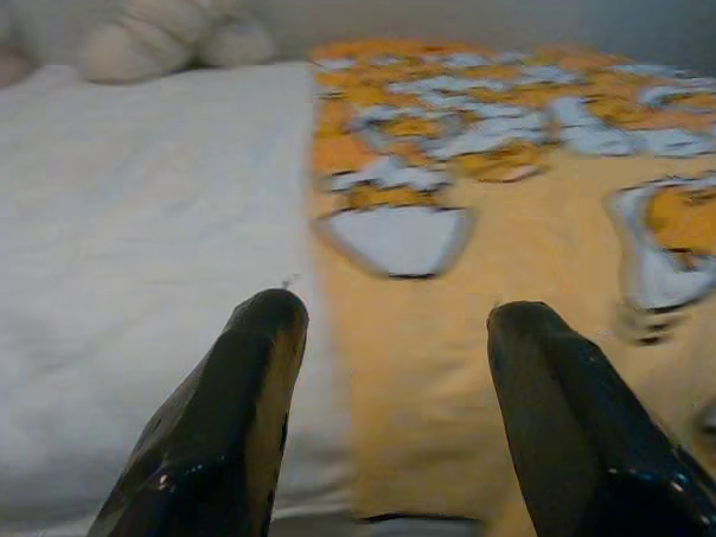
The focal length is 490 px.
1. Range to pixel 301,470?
roughly 33.8 cm
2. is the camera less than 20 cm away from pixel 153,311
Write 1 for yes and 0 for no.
0
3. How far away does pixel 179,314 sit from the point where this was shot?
roughly 39.0 cm
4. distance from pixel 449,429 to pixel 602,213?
roughly 26.1 cm
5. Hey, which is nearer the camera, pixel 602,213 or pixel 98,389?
pixel 98,389
